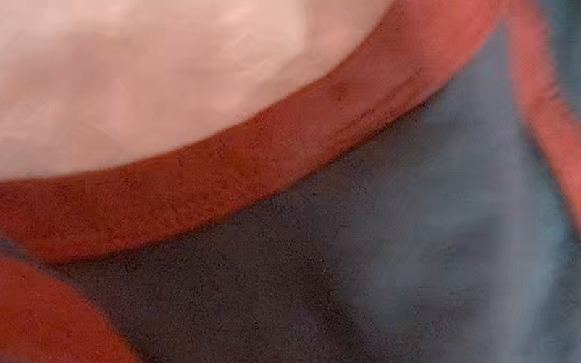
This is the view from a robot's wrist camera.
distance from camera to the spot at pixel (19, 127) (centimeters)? 10.8 centimeters
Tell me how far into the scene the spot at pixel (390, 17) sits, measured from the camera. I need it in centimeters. 12.3 centimeters
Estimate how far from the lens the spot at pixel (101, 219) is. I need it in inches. 4.2 inches
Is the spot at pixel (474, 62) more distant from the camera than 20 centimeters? Nope
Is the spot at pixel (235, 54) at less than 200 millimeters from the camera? Yep
